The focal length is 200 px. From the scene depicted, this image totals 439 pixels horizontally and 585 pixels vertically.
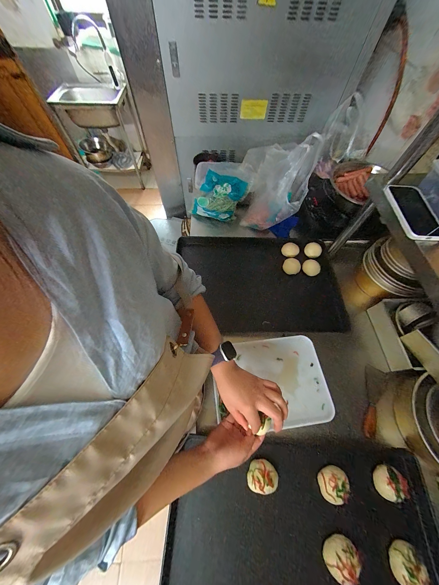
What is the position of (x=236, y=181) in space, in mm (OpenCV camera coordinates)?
(67, -434, 778)

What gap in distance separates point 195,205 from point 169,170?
415mm

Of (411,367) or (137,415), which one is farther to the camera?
(411,367)

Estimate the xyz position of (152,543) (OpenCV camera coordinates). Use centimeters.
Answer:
(-36.3, 136.0, 108.1)

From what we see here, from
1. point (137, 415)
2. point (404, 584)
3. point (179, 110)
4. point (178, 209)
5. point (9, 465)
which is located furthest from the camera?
point (178, 209)

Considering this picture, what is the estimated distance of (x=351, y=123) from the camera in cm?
85.2

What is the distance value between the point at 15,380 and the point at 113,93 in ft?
7.871

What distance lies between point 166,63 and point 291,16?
462 millimetres

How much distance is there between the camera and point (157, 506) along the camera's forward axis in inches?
12.90

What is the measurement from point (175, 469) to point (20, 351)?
0.370 metres

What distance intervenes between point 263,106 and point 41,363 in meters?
1.103

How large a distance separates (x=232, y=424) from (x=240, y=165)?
85.1cm

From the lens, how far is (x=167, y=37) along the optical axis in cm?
68.3

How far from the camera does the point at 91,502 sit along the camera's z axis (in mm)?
166

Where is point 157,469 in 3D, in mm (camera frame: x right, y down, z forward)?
(-77, 220, 246)

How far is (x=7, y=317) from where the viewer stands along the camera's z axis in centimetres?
13.6

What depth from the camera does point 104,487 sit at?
17.4cm

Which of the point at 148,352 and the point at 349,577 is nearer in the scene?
the point at 148,352

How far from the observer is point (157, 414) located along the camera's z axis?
0.222 m

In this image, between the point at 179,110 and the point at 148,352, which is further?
the point at 179,110

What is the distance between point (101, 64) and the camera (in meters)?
1.532

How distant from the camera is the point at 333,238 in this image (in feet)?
2.639

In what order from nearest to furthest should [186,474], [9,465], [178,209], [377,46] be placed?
1. [9,465]
2. [186,474]
3. [377,46]
4. [178,209]
